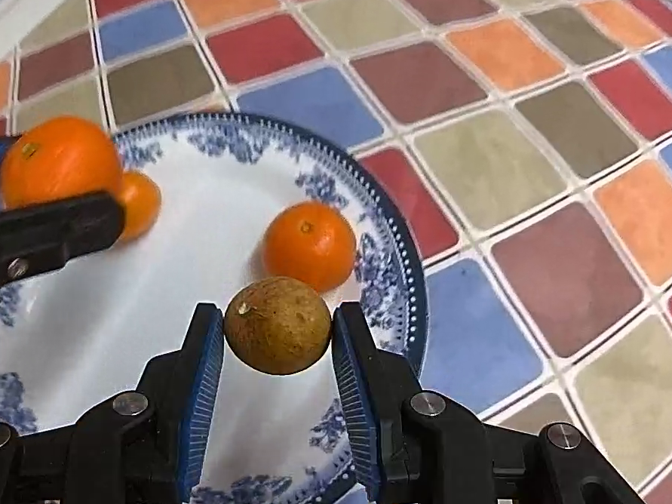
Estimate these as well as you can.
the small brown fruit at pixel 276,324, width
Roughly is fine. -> Approx. 26 millimetres
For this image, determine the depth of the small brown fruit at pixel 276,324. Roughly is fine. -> Approx. 107 millimetres
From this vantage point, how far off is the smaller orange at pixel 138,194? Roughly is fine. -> Approx. 215 millimetres
